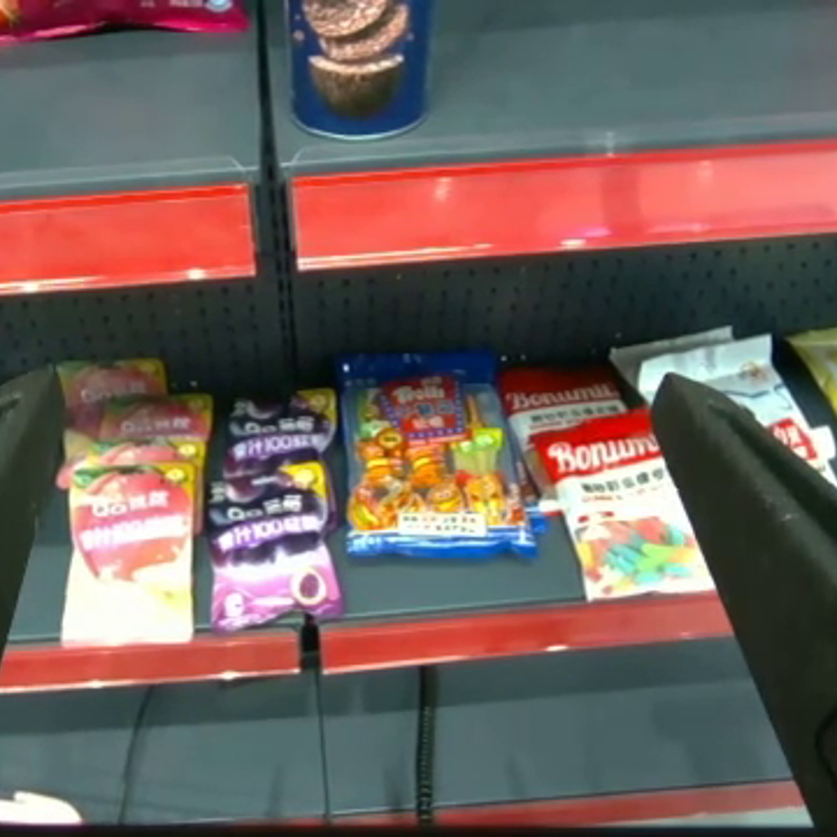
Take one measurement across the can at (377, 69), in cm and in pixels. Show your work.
Physical size ≈ 6.5 cm
Edge pixels: (291, 69), (426, 69)
Apparent size = 426 - 291 = 135 px
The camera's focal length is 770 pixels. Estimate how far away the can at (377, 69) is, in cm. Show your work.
Distance from the camera = focal length × physical size / apparent size = 770 × 6.5 / 135 = 37.1 cm
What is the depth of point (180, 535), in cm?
69.6
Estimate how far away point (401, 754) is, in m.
1.001
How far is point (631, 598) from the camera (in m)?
0.663
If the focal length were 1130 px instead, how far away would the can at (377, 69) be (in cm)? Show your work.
Distance from the camera = focal length × physical size / apparent size = 1130 × 6.5 / 135 = 54.4 cm
